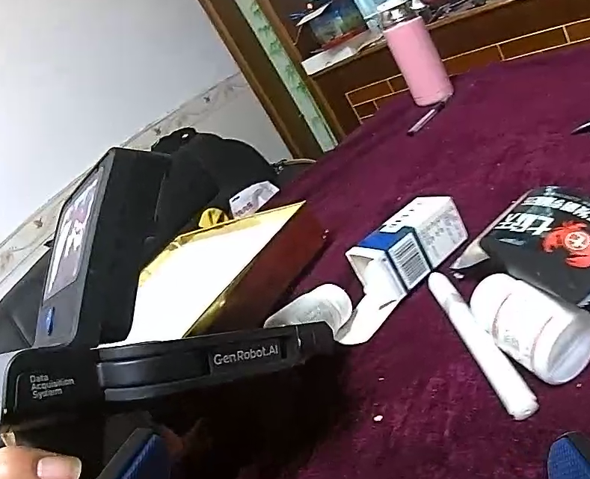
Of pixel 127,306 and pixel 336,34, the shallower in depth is pixel 127,306.
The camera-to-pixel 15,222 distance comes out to 1.32 meters.
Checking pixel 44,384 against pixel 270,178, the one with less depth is pixel 44,384.
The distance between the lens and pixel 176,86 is 1.77 meters.
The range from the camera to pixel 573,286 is 0.16 meters.
